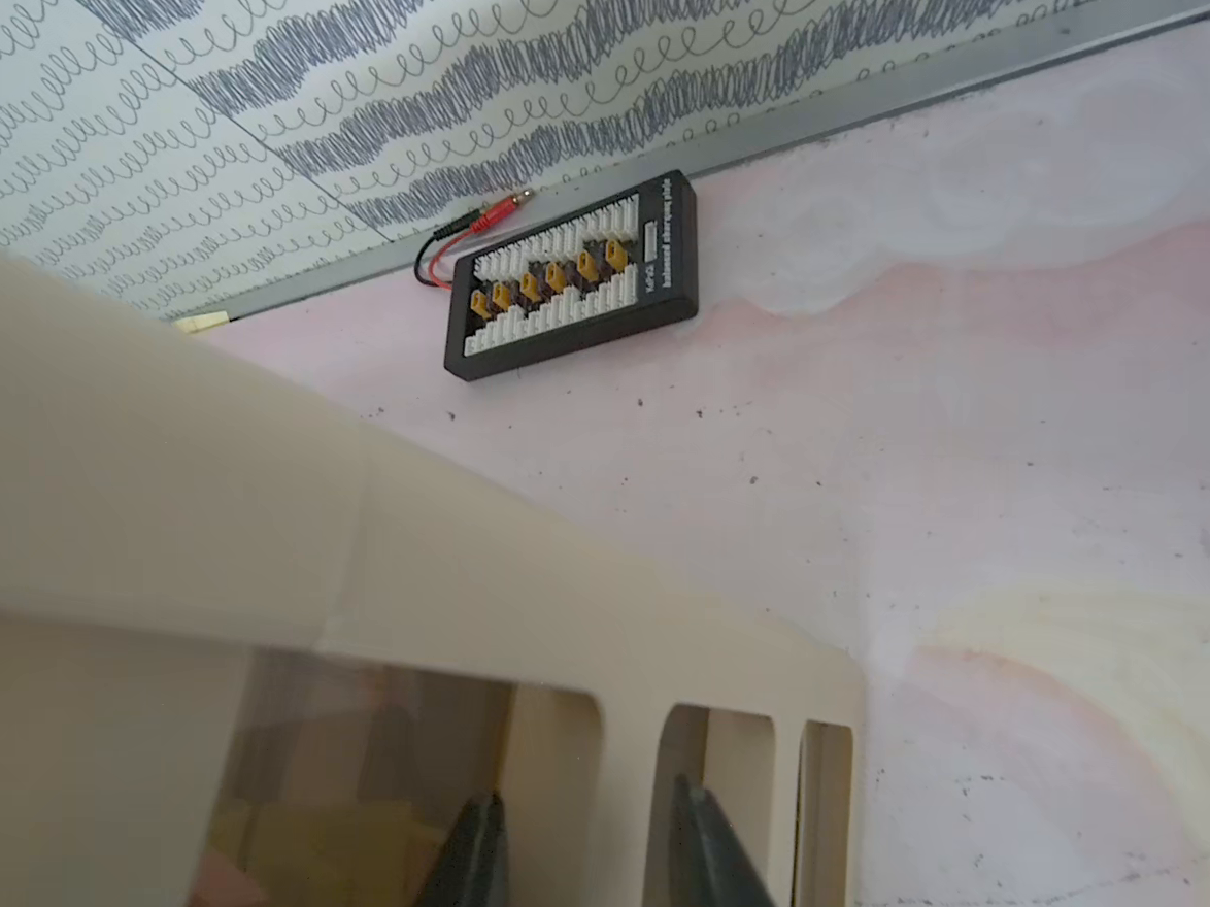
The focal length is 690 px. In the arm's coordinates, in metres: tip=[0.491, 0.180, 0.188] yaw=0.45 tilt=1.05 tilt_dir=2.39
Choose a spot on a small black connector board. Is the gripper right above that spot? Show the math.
Small black connector board: pixel (593, 277)
Spot straight below the gripper: (584, 833)
Offset right in the picture ≈ -0.081 m
Offset up in the picture ≈ 0.223 m
Picture right, in the arm's axes = (cos(yaw), sin(yaw)) = (cos(0.45), sin(0.45)) = (0.900, 0.435)
Picture up, in the arm's axes = (-sin(yaw), cos(yaw)) = (-0.435, 0.900)
Move = offset right · picture right + offset up · picture up = -0.081 · (0.900, 0.435) + 0.223 · (-0.435, 0.900) = (-0.170, 0.165) m
Target = tip + move = (0.491, 0.180) + (-0.170, 0.165) = (0.321, 0.345) m
Distance to move = √((-0.170)² + 0.165²) = 0.237 m
Lined up (within 0.02 m)? 0.237 ≥ 0.02, so no
